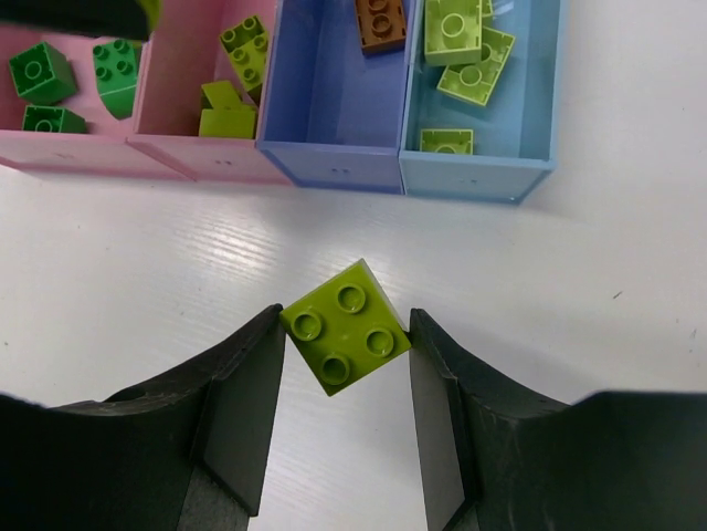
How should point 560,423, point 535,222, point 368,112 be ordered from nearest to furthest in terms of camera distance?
point 560,423 → point 535,222 → point 368,112

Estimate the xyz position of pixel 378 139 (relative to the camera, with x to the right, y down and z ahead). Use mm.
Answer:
(10, -81, 288)

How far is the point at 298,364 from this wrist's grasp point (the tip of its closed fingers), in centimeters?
14.4

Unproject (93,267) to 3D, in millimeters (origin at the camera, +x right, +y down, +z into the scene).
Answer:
(-194, 3, 309)

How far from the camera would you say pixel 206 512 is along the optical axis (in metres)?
0.078

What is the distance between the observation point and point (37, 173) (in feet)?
1.063

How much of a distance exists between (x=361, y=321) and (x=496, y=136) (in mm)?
194

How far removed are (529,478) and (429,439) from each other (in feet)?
0.174

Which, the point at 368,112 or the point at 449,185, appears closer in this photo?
the point at 449,185

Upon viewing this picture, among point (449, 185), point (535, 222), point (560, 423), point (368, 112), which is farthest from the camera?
point (368, 112)

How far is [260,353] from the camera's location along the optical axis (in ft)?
0.362

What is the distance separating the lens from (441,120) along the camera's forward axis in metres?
0.282

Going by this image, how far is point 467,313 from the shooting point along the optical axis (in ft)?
0.884

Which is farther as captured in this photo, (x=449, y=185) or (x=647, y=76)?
(x=647, y=76)

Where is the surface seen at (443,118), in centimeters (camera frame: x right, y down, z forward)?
(5.2, -9.3, 28.2)

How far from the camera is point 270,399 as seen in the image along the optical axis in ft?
0.400

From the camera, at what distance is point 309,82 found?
0.292 m

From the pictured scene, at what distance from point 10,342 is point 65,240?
0.273 ft

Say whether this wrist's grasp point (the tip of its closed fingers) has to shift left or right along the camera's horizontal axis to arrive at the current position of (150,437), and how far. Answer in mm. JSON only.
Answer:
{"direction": "left", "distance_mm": 21}

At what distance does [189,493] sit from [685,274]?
28.9 cm

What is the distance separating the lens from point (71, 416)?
42 millimetres

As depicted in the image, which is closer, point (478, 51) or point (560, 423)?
point (560, 423)

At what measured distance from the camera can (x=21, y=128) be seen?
12.72 inches

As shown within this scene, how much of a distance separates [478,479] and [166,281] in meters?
0.284

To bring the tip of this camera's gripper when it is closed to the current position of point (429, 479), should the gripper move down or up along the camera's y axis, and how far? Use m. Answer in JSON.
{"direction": "down", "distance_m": 0.031}

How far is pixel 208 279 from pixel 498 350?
196 mm

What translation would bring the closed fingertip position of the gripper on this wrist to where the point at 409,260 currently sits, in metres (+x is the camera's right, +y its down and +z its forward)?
(0.035, -0.020, 0.129)
